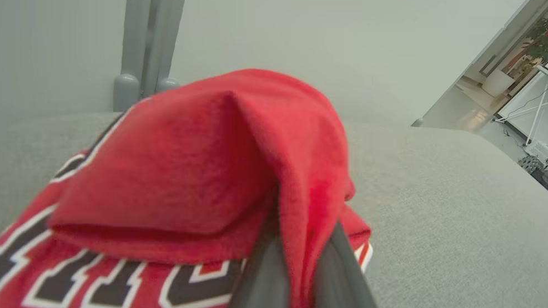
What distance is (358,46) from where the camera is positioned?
0.647m

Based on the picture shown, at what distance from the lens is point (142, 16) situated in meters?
0.438

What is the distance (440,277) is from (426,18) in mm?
665

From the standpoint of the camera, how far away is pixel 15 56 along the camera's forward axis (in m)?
0.404

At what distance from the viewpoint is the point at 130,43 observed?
45.8cm

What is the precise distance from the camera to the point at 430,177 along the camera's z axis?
0.363 m

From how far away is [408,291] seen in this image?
0.688 ft

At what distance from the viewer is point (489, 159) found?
53.8 centimetres

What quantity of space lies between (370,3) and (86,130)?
58.3 centimetres

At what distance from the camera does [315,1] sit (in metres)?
0.526

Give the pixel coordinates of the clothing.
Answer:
(202,189)

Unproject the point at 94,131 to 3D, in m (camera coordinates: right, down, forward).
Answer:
(-0.145, -0.018, 0.226)

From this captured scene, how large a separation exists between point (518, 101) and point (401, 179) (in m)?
3.596

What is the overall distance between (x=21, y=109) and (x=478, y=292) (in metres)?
0.681

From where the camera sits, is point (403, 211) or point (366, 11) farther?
point (366, 11)

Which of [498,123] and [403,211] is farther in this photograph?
[498,123]

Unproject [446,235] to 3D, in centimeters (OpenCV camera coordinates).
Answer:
(18.9, 8.9, 28.4)

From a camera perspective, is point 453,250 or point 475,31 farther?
point 475,31
